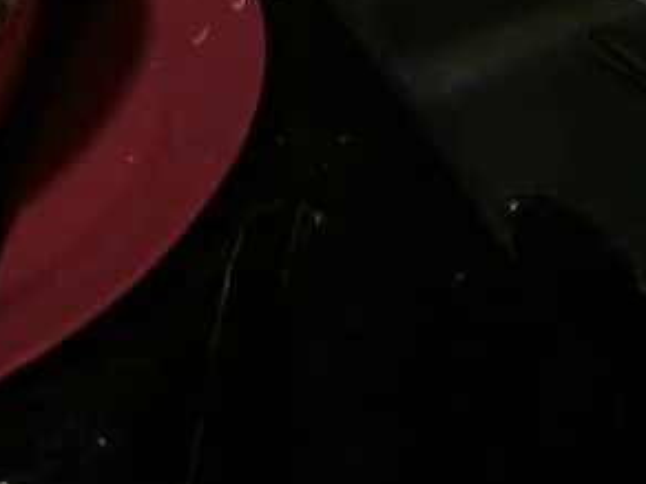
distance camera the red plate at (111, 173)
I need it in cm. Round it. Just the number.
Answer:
25
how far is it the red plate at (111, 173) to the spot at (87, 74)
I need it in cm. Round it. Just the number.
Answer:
4
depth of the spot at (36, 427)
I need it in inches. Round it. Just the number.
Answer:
8
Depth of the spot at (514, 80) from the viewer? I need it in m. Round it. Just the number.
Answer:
0.51
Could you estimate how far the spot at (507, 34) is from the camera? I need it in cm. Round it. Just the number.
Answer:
51
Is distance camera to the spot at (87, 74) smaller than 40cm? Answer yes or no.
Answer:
yes
